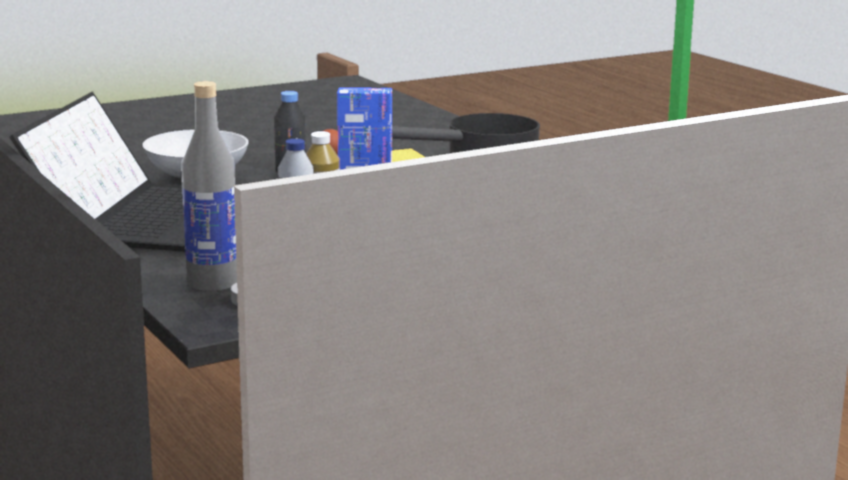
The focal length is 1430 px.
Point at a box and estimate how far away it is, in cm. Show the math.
Location: (364, 127)
Opposite edges: (338, 129), (390, 129)
Apparent span = 390 − 338 = 52 px
Actual span ≈ 9.0 cm
Depth = focal length × actual span / apparent span = 1430 × 9.0 / 52 = 247.5 cm
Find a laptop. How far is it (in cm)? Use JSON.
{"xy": [104, 175], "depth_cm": 245.1}
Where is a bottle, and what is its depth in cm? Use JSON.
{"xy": [288, 125], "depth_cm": 266.2}
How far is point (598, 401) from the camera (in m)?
2.00
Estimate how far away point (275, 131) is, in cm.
268.1
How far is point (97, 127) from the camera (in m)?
2.51
